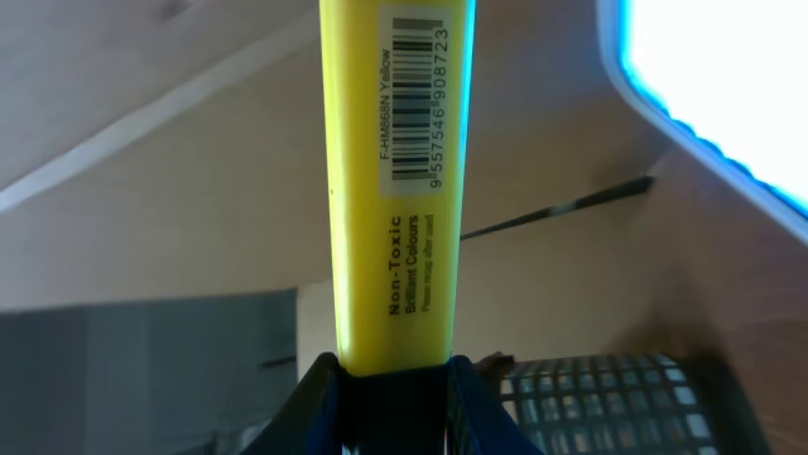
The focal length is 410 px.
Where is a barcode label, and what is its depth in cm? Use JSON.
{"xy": [413, 25], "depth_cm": 6.8}
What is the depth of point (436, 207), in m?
0.077
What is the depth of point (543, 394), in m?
0.506
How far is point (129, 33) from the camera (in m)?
0.171
